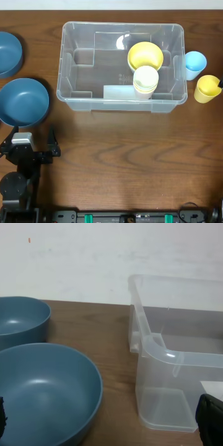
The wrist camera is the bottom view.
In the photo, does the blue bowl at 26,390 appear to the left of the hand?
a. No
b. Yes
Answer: b.
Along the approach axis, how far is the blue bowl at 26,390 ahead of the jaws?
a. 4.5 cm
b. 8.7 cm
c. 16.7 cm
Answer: c.
